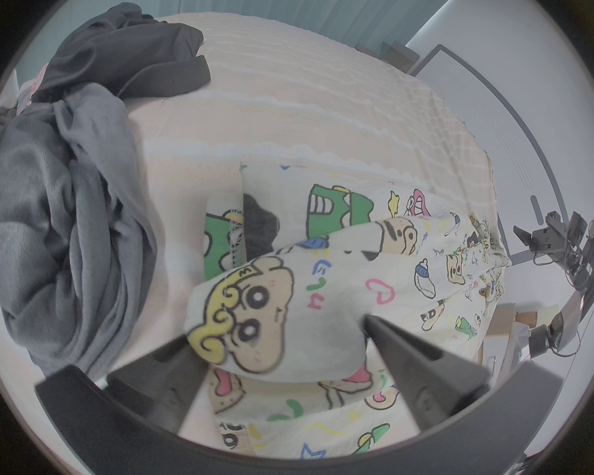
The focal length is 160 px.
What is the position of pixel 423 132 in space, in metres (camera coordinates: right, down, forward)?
(0.328, -0.271, 0.311)

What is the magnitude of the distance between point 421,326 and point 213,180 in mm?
198

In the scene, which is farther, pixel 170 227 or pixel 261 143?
pixel 261 143

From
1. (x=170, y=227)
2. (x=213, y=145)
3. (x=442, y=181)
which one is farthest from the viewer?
(x=442, y=181)

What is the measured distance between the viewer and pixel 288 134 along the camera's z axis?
0.409ft

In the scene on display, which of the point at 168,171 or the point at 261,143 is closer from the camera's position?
the point at 168,171

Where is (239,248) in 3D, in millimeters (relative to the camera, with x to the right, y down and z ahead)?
(-30, 6, 83)

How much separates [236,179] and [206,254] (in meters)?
0.05

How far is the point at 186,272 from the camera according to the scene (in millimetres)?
73

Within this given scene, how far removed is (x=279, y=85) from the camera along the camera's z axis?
15.1 centimetres

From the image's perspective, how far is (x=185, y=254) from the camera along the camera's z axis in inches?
2.95

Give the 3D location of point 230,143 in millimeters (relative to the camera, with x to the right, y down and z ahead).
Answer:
(-48, -67, 104)

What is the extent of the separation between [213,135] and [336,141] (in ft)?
0.36

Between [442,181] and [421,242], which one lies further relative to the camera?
[442,181]

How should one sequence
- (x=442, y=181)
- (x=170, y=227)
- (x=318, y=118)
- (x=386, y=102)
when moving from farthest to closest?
1. (x=386, y=102)
2. (x=442, y=181)
3. (x=318, y=118)
4. (x=170, y=227)

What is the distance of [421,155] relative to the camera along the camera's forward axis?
22.8cm

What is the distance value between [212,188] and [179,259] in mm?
46

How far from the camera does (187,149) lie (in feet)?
0.30

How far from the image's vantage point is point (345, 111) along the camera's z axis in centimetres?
17.7

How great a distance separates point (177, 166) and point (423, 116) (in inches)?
28.34

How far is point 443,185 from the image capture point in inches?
9.15

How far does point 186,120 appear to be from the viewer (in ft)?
0.32

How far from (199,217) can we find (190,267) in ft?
0.09
